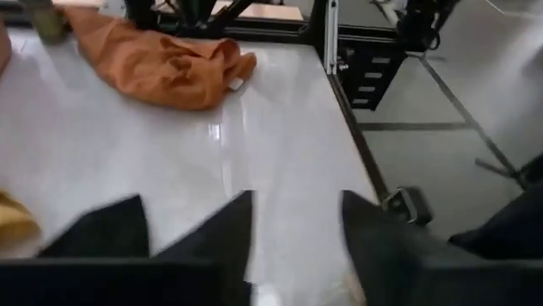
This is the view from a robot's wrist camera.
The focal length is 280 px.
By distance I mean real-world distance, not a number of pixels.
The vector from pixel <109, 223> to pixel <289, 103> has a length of 13.0 in.
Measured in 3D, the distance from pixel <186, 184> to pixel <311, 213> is 6.6 in.
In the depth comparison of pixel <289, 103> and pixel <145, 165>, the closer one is pixel <145, 165>.
